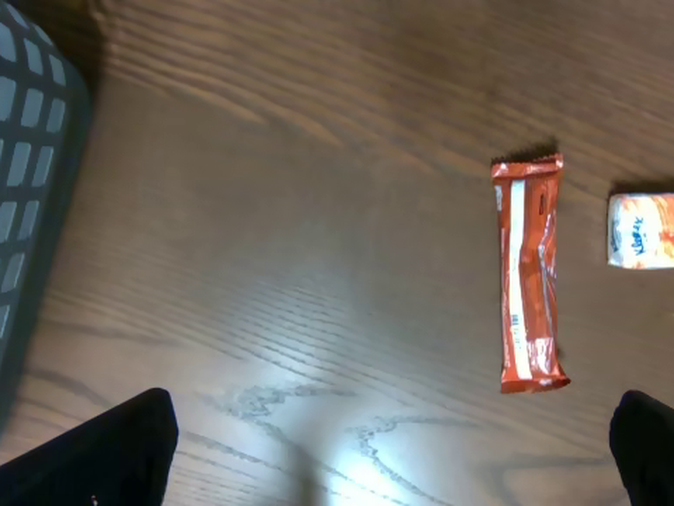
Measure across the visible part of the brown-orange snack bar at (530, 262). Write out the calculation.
Real size ≈ 17.9 cm
Opposite edges: (527, 161), (534, 390)
Apparent size = √((534 - 527)² + (390 - 161)²) = 229 px
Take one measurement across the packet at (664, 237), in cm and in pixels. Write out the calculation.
Real size ≈ 5.3 cm
Opposite edges: (664, 194), (664, 267)
Apparent size = 267 - 194 = 73 px
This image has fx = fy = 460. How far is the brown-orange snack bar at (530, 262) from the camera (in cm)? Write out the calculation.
Distance from the camera = focal length × real size / apparent size = 460 × 17.9 / 229 = 36.0 cm
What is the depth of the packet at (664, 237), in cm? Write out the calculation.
Distance from the camera = focal length × real size / apparent size = 460 × 5.3 / 73 = 33.4 cm
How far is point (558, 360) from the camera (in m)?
0.366
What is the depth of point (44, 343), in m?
0.356
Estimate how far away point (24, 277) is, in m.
0.322
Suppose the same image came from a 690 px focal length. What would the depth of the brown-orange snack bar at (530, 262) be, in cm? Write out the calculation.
Distance from the camera = focal length × real size / apparent size = 690 × 17.9 / 229 = 53.9 cm
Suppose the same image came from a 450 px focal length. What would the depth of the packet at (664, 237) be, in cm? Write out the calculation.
Distance from the camera = focal length × real size / apparent size = 450 × 5.3 / 73 = 32.7 cm
